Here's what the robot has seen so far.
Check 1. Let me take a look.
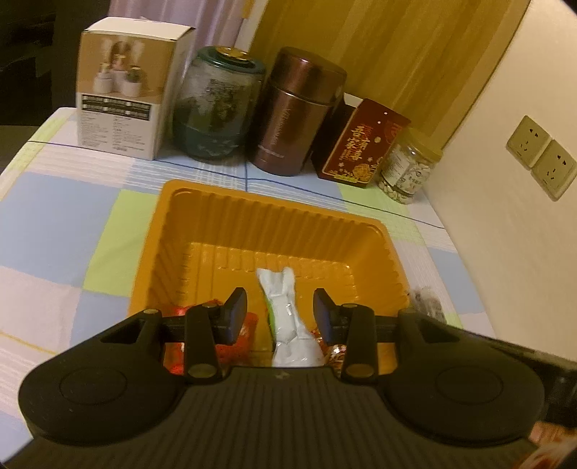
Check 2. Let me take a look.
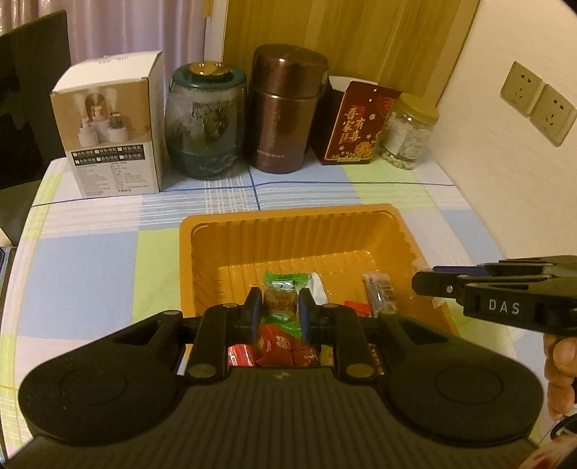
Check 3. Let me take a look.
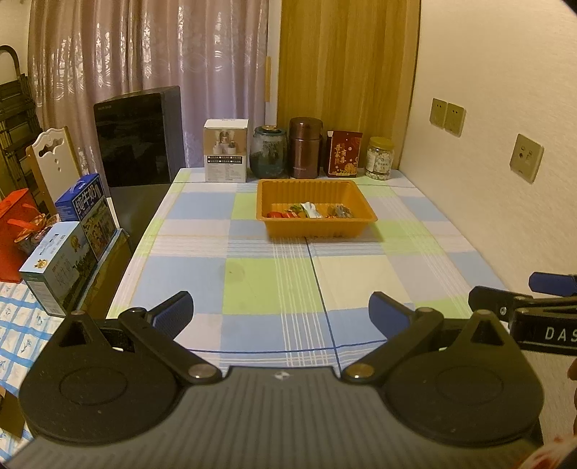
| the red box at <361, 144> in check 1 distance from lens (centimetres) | 43.0 |
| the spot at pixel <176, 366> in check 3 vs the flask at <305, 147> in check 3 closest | spot at pixel <176, 366> in check 3 |
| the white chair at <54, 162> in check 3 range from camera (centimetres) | 102.6 |
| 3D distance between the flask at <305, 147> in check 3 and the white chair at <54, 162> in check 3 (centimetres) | 131.0 |
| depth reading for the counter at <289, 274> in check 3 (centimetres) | 52.4 |
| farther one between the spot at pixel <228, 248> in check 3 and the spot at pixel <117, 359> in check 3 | spot at pixel <228, 248> in check 3 |
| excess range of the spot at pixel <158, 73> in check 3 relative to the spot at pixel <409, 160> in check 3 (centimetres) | 46.4 |
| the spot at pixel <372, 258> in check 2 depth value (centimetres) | 36.0 |
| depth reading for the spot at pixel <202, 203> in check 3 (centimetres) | 73.1 |
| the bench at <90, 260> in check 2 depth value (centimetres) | 28.0 |
